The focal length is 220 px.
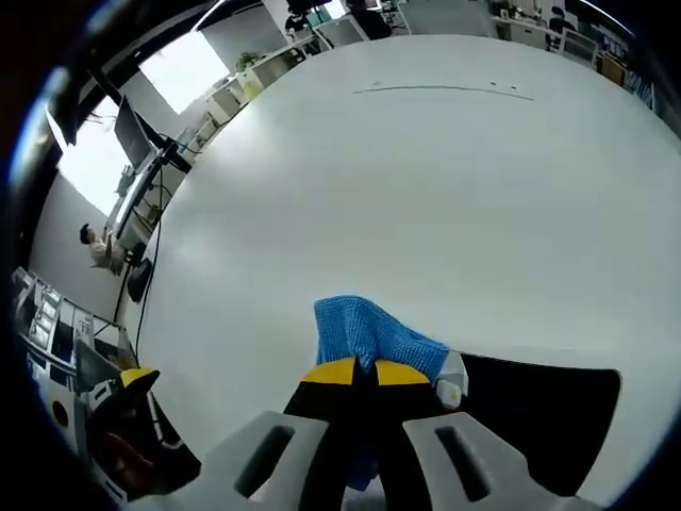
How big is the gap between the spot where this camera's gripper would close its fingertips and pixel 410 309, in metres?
0.038

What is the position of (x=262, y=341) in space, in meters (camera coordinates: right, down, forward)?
(-0.075, 0.069, 0.169)

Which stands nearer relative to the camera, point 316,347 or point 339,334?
point 339,334

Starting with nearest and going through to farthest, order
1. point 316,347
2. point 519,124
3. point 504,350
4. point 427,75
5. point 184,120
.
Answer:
point 504,350, point 316,347, point 519,124, point 427,75, point 184,120

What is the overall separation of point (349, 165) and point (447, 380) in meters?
0.214

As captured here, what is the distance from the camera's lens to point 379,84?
312mm

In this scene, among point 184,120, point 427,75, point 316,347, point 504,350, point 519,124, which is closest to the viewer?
point 504,350

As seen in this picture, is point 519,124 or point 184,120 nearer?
point 519,124

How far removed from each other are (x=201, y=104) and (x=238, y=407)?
4765 mm

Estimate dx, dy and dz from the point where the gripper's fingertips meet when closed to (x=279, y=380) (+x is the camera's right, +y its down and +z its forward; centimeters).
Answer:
(-6.8, 3.9, 2.1)

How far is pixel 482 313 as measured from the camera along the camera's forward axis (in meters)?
0.125

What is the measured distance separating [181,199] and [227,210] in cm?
26.5

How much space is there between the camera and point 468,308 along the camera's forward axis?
0.427 feet

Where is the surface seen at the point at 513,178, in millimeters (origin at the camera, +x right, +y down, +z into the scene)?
(148, -74, 157)

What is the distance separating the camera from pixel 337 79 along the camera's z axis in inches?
15.25

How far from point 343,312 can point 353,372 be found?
37 millimetres

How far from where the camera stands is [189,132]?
277.5cm

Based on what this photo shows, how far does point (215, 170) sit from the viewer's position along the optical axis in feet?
1.209

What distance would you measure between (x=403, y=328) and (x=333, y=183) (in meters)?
0.163

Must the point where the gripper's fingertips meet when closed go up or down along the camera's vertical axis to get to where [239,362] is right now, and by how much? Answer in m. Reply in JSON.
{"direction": "down", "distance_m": 0.037}

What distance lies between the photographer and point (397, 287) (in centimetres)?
15.3

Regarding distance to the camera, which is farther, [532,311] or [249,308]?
[249,308]

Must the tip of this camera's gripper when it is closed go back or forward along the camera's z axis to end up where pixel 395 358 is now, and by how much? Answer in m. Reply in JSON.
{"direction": "back", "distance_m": 0.023}

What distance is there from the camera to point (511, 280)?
0.126 metres

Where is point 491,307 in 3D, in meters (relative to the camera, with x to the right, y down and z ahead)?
(0.091, 0.031, 0.125)

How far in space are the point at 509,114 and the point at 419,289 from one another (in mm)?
269

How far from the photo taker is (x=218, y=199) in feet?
0.978
